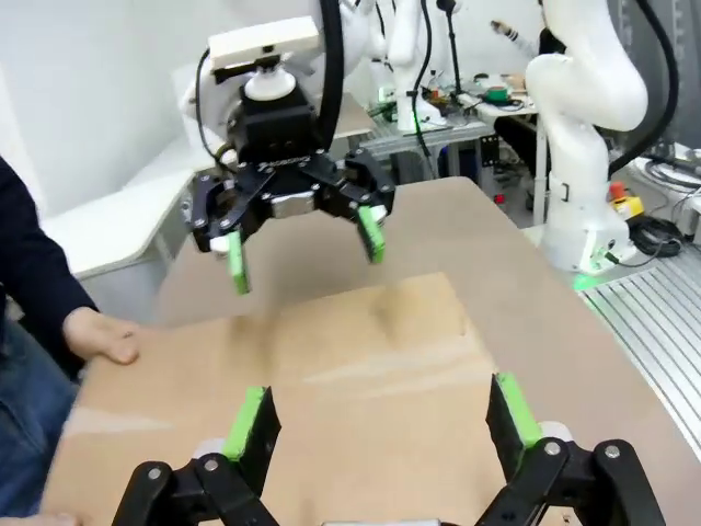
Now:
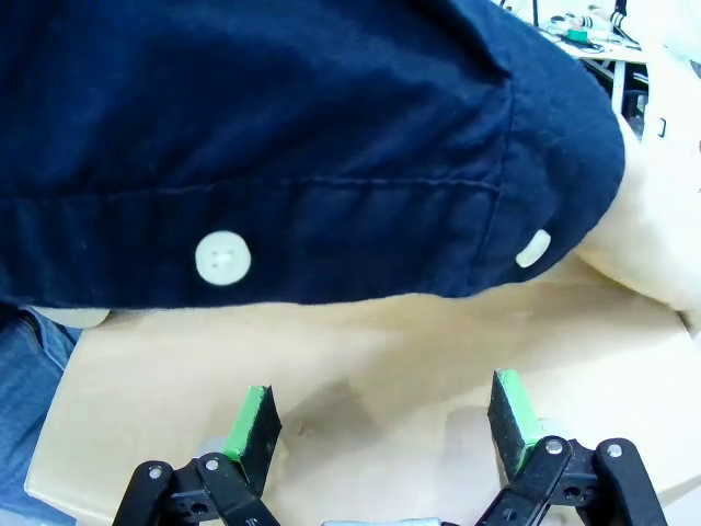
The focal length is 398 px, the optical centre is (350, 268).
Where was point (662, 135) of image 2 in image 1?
[565, 199]
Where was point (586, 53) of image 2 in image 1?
[505, 111]
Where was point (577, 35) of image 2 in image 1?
[497, 95]
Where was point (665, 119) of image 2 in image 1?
[568, 185]
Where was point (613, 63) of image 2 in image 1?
[535, 116]
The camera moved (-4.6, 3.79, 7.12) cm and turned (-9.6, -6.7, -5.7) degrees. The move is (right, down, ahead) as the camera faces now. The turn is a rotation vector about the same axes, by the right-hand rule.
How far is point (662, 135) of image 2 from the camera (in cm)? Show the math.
Same point in image 1: (565, 199)
Lens distortion: too large to triangulate
Depth by eye ≈ 48.6 cm
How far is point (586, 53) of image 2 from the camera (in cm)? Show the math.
Same point in image 1: (505, 111)
Lens distortion: too large to triangulate
Depth by eye ≈ 124.2 cm
